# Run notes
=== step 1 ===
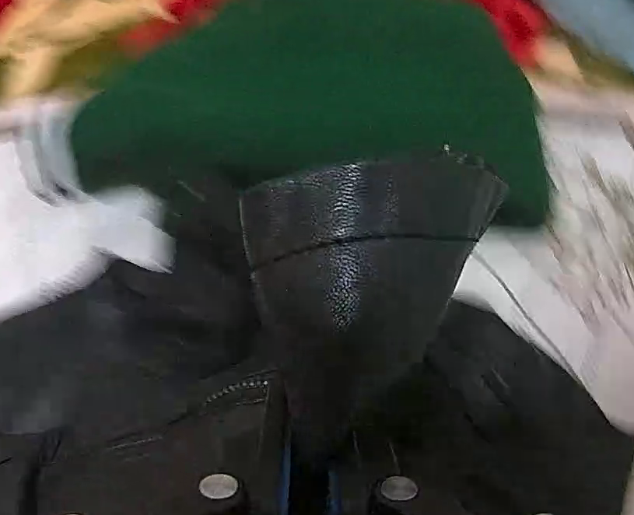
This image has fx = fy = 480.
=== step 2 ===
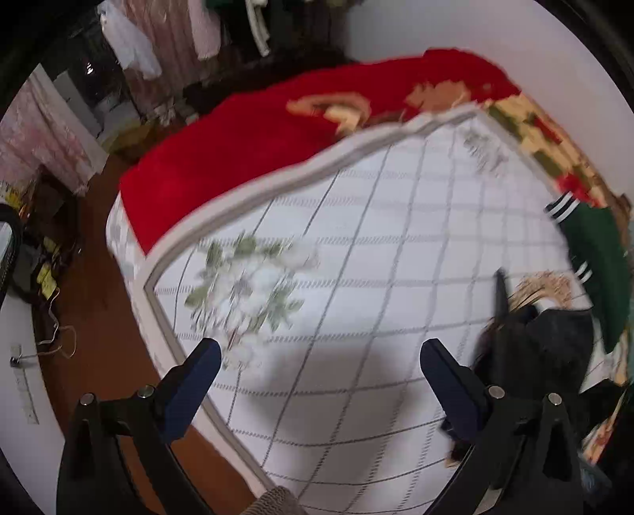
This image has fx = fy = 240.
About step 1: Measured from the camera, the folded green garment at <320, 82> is 326 mm away.
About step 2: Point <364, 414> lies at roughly 238 mm from the camera.
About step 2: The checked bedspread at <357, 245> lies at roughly 312 mm from the camera.
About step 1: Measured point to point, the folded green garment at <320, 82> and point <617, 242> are 248 mm apart.
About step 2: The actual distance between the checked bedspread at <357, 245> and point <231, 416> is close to 265 mm.
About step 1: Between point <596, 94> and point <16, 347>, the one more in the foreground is point <16, 347>.
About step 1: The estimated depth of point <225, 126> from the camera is 317 mm.
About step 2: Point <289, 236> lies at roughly 317 mm from the camera.
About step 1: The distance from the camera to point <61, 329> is 275 mm.
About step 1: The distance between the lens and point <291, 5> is 372 mm.
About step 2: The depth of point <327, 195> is 343 mm.
